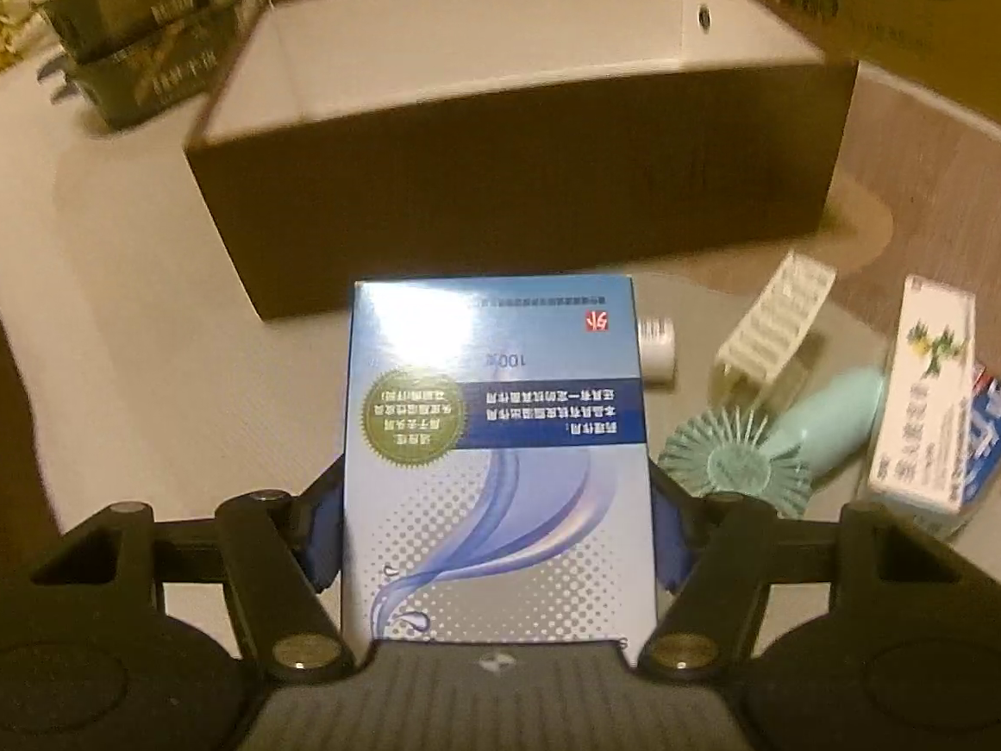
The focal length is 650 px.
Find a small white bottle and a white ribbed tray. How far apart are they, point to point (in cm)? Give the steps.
Small white bottle: pixel (658, 348), depth ~ 28.6 cm
White ribbed tray: pixel (777, 321), depth ~ 26.9 cm
Gap in the image plane ~ 5.3 cm
Depth gap = 28.6 - 26.9 = 1.7 cm
Straight-line distance = sqrt(gap in the image plane**2 + depth gap**2) = sqrt(5.3**2 + 1.7**2) = 5.6 cm
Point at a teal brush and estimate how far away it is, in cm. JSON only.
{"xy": [781, 446], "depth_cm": 23.6}
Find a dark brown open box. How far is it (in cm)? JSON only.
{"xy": [522, 170], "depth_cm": 30.4}
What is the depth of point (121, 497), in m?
0.281
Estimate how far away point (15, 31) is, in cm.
83.2
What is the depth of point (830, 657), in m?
0.054
